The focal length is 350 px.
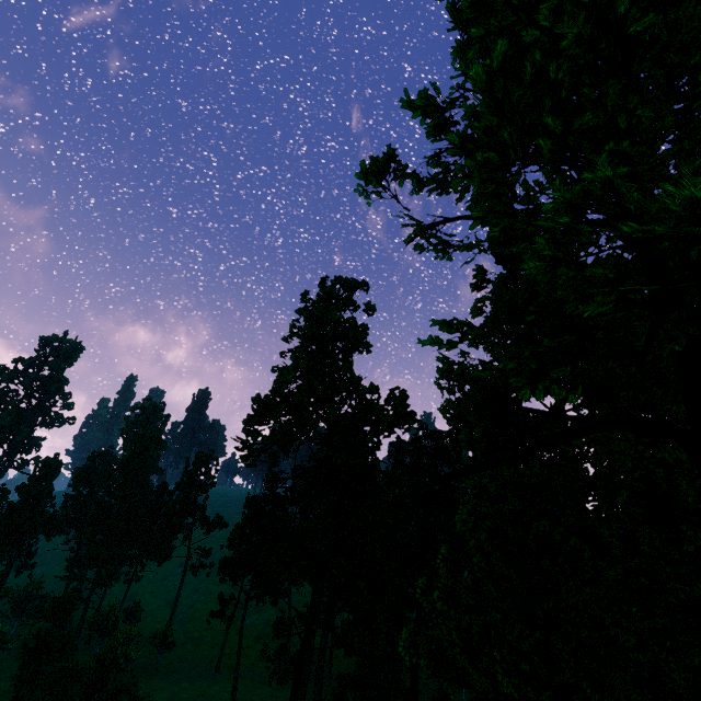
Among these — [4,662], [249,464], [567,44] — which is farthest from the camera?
[4,662]

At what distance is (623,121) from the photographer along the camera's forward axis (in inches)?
186

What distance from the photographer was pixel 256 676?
169 ft

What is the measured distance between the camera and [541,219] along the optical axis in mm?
7773

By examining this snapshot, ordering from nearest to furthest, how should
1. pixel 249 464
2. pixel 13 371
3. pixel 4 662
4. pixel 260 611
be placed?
pixel 249 464, pixel 4 662, pixel 260 611, pixel 13 371

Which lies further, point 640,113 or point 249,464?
point 249,464

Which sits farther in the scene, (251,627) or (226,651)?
(251,627)

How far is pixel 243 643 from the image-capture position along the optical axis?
59.5 meters

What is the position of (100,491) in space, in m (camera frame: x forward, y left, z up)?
(61.56, 43.96, -24.72)

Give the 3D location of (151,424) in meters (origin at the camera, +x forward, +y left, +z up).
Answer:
(79.06, 44.84, -16.68)

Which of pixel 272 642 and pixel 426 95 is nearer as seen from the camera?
pixel 426 95

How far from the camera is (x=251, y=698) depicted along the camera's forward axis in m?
44.3

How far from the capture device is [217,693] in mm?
44562

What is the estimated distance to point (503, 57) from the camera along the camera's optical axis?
4.82 metres

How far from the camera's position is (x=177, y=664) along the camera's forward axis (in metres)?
51.6

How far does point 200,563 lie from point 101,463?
27.7 meters

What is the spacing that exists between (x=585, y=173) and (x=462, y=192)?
4.46 metres

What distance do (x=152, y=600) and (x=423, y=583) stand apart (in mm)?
85375

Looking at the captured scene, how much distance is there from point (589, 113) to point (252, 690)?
66.5m

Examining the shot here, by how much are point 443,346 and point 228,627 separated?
5104 cm

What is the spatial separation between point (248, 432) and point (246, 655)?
47406 millimetres

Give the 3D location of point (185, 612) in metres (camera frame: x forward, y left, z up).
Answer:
(66.69, 31.36, -49.91)

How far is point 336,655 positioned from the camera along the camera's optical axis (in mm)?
59750
